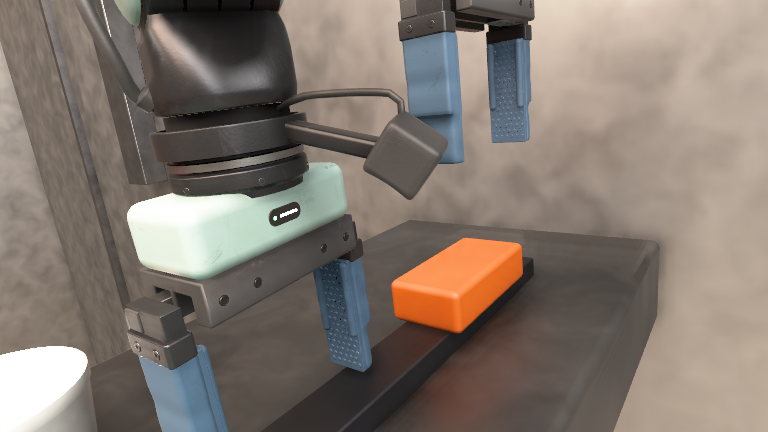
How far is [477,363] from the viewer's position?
0.32m

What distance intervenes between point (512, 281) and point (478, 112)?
0.973 feet

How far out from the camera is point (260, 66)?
181 mm

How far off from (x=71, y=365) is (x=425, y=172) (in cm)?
25.4

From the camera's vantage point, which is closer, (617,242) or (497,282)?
(497,282)

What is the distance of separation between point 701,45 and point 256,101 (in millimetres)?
467

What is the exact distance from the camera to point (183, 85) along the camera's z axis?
0.561 feet

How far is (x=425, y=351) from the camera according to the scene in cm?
30.6

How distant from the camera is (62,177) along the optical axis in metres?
1.70

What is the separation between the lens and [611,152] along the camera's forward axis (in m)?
0.52

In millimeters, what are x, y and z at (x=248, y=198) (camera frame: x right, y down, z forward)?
(-57, -7, 191)

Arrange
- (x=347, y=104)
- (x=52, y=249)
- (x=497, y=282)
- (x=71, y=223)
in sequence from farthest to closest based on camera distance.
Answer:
(x=52, y=249) → (x=71, y=223) → (x=347, y=104) → (x=497, y=282)

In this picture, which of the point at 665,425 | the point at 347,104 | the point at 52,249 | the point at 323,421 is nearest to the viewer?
the point at 323,421

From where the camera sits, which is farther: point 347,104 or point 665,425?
point 347,104

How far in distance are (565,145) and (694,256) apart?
0.608 feet

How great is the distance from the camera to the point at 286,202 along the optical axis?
0.21 metres

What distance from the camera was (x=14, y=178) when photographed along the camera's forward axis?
5.887 ft

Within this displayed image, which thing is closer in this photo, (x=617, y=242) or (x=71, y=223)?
(x=617, y=242)

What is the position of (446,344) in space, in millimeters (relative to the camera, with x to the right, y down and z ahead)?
(45, 92, 323)

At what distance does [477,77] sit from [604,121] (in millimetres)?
169

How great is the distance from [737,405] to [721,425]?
0.112 feet

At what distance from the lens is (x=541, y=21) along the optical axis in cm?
53.1

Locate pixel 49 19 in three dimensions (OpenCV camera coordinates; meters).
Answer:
(-1.008, -0.592, 1.361)
